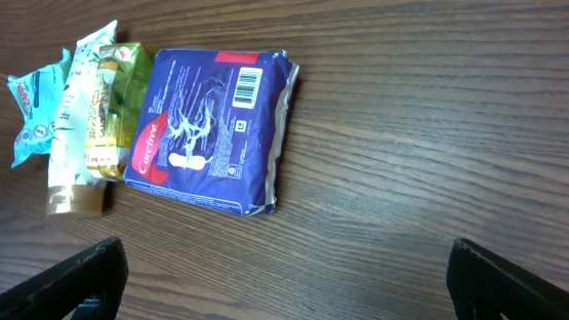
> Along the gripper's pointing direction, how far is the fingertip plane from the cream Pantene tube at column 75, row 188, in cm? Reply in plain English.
The cream Pantene tube at column 75, row 188 is 18.8 cm ahead.
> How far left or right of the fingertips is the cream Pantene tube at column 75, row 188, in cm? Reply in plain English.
I'd say 19.9 cm to the left.
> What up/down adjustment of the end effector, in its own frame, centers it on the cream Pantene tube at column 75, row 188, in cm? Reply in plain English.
It's 10.4 cm down in the gripper's frame.
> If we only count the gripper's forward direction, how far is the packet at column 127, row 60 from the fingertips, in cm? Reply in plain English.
Approx. 24.7 cm.
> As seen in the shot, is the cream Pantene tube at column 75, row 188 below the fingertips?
No.
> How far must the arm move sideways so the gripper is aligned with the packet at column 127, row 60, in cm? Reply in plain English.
Maybe 15.3 cm to the left.
